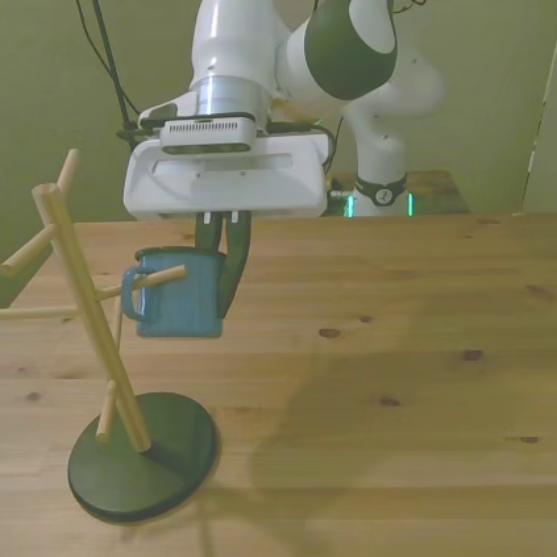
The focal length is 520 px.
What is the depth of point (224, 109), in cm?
49.2
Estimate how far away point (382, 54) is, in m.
0.503
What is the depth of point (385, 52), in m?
0.505
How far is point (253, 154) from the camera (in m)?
0.507
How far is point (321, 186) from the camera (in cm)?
48.9
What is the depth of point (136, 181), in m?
0.513
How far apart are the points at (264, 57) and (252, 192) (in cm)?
14.7
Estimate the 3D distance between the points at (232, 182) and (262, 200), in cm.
3.6
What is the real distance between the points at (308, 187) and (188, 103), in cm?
14.4
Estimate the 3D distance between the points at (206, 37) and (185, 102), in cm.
7.1
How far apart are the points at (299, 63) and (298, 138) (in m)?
0.086
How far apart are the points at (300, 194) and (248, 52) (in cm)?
15.6
